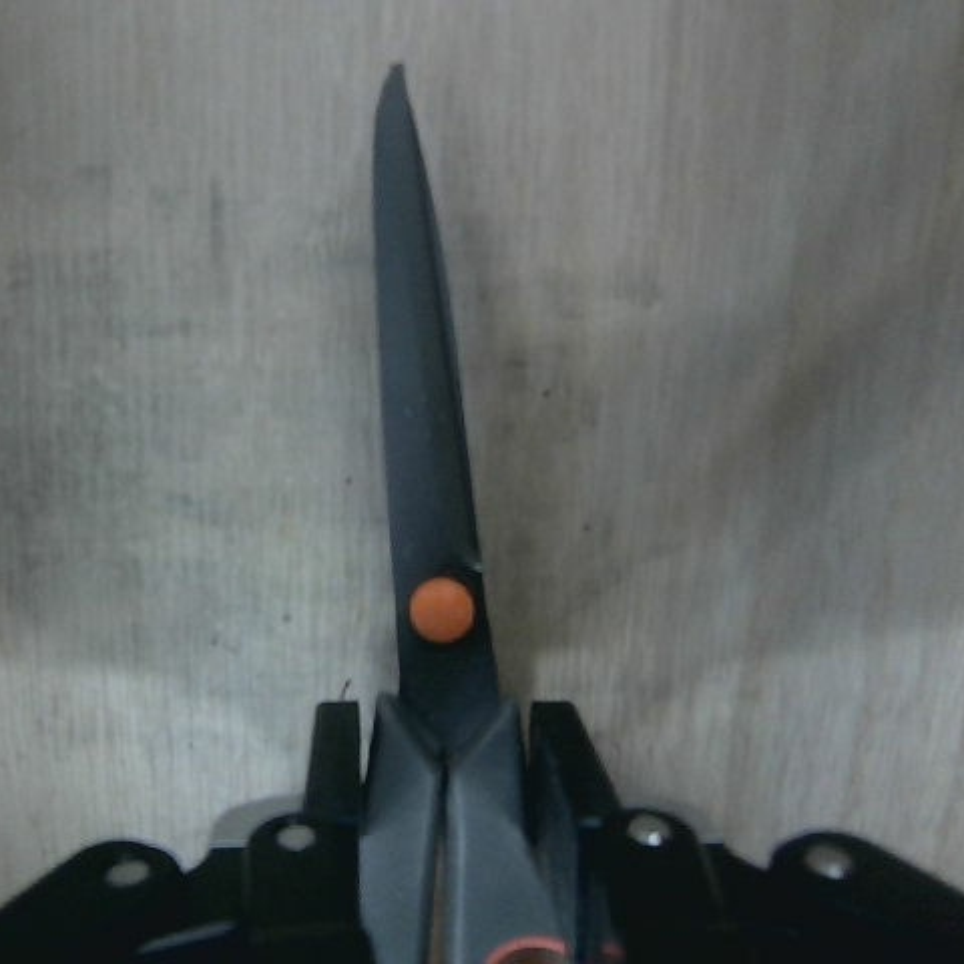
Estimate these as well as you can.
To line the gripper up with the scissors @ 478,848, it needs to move 0.003 metres right.
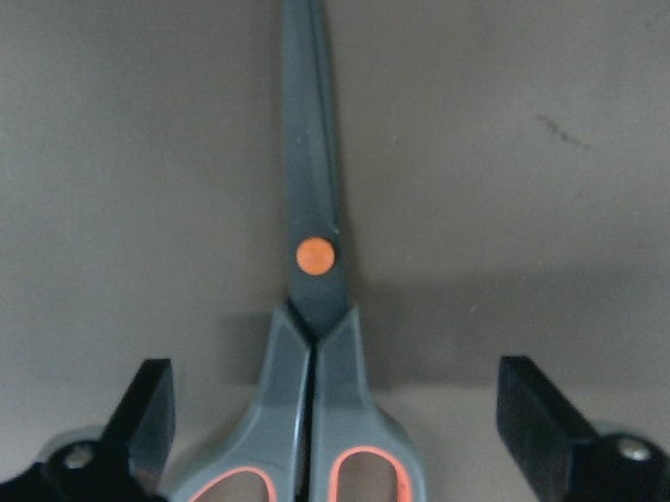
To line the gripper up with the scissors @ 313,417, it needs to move 0.005 metres left.
